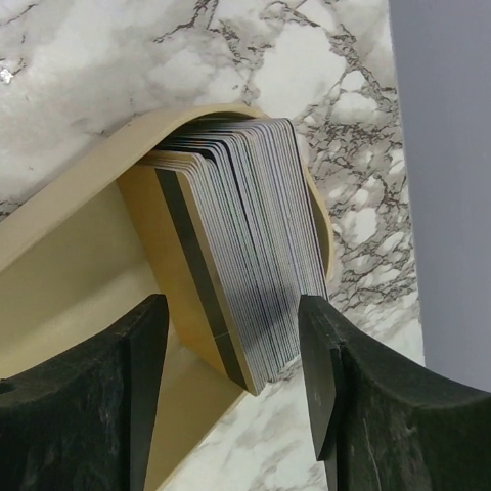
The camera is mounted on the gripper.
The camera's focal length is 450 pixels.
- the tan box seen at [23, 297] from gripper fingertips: 8 cm
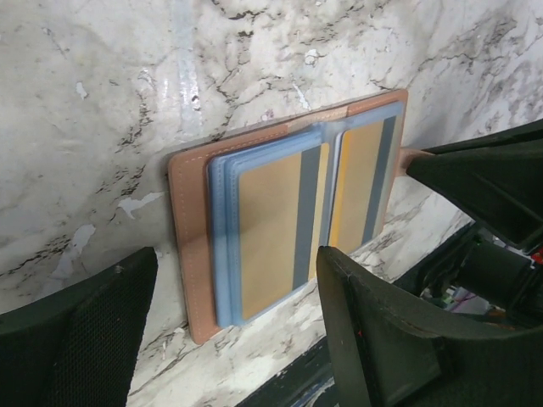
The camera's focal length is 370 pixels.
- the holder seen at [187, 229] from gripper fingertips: 2 cm
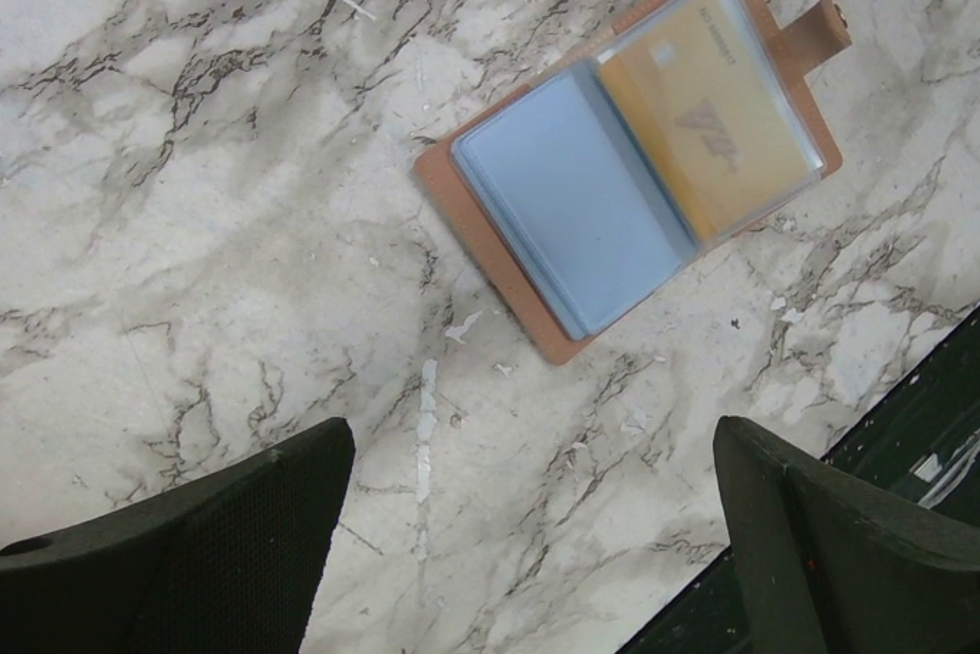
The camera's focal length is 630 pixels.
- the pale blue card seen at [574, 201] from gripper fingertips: 13 cm
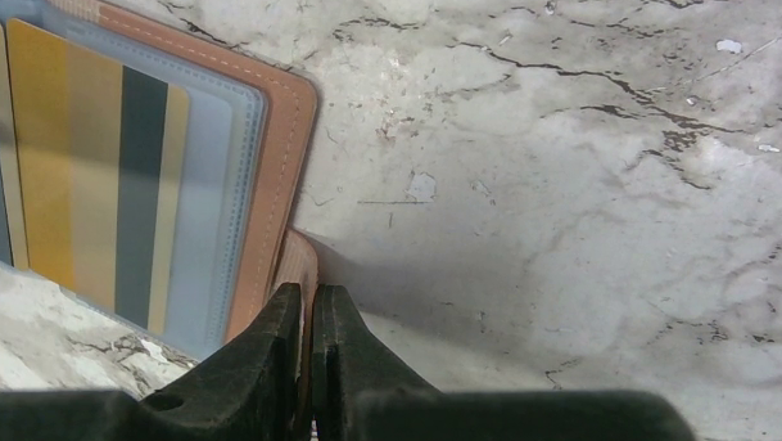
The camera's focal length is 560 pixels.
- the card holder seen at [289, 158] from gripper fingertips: 4 cm
